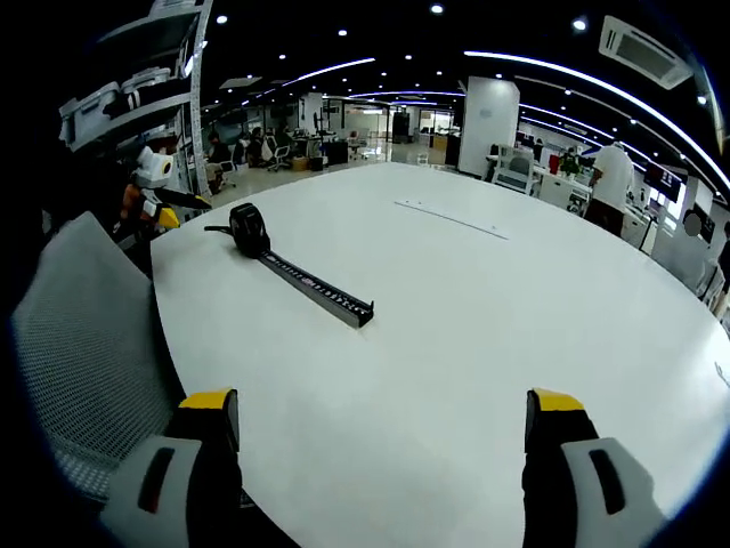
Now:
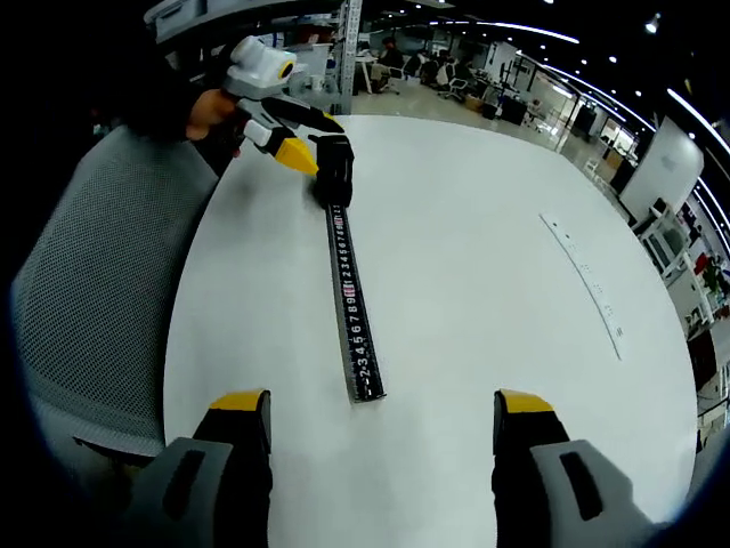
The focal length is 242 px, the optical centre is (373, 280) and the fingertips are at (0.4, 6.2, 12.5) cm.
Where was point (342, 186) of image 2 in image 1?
[261, 239]
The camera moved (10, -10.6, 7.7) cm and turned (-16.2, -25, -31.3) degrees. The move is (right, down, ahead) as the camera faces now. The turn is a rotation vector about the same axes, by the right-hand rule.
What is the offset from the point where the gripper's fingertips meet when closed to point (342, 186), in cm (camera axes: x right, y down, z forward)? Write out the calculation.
In image 1: (261, 239)
Lens distortion: too large to triangulate
Depth ≈ 28.4 cm
Right of the camera ≈ -3.9 cm
Down from the camera ≈ -11.6 cm
Offset = (right, down, depth) − fingertips = (-3.9, -11.6, 28.4) − (0.4, 6.2, 12.5) = (-4.3, -17.8, 15.9) cm
Between the fingers? no
